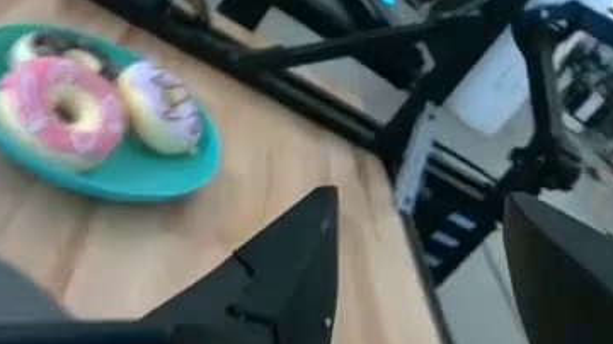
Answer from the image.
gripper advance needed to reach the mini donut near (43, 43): 31.6 cm
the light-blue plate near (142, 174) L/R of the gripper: Left
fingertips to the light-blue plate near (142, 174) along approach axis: 27.1 cm
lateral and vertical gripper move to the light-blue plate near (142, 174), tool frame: Left: 18.7 cm; down: 12.2 cm
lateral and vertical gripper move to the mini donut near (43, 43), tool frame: Left: 26.9 cm; down: 3.4 cm
